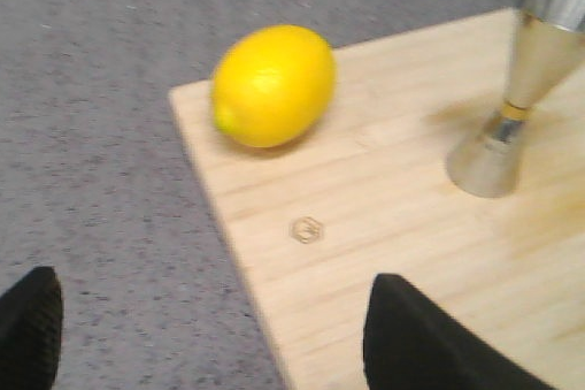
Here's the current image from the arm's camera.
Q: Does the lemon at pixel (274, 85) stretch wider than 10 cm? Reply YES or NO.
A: NO
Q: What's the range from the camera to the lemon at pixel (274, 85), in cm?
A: 30.0 cm
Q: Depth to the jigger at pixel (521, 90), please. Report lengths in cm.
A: 27.5 cm
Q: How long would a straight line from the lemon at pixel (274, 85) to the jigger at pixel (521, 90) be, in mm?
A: 119 mm
